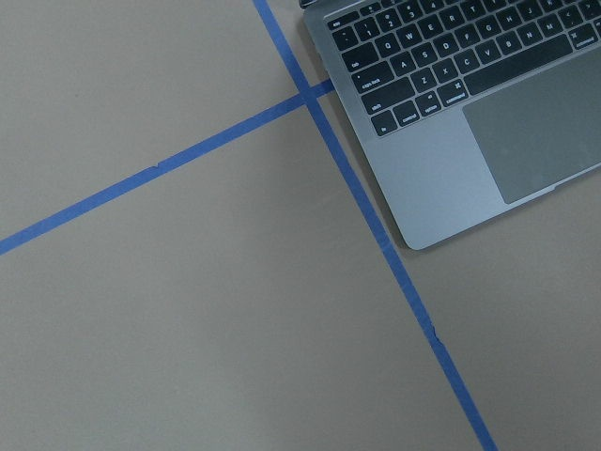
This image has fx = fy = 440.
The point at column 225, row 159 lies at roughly 34.7 centimetres from the camera.
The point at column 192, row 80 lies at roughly 34.9 centimetres from the camera.
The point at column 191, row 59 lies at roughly 35.0 centimetres from the camera.
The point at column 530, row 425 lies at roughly 34.1 centimetres from the camera.
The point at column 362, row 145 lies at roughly 34.3 centimetres from the camera.
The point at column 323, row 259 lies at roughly 34.4 centimetres from the camera.
